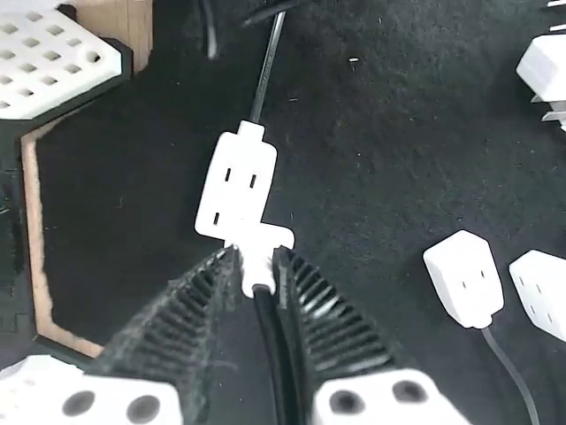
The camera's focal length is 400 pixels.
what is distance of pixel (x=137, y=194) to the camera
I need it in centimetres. 19.4cm
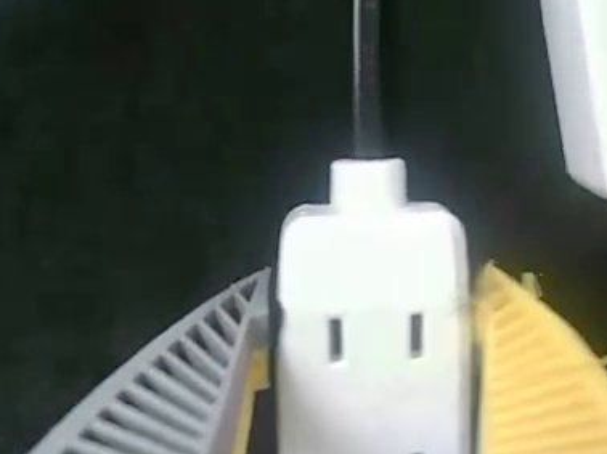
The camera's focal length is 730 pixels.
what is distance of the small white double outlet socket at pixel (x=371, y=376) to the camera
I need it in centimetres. 10.8cm
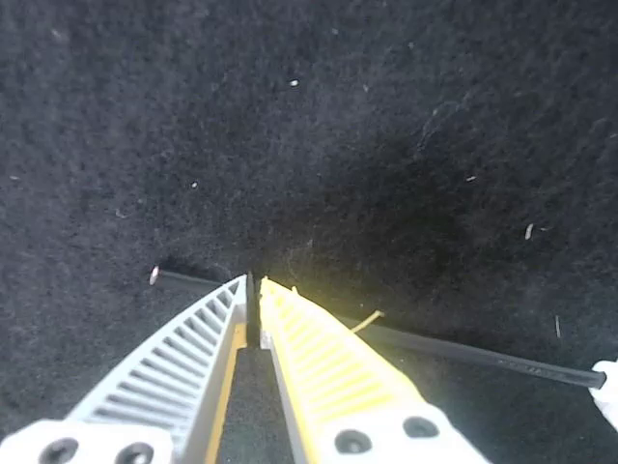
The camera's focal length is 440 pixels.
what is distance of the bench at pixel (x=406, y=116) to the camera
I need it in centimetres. 9.6cm
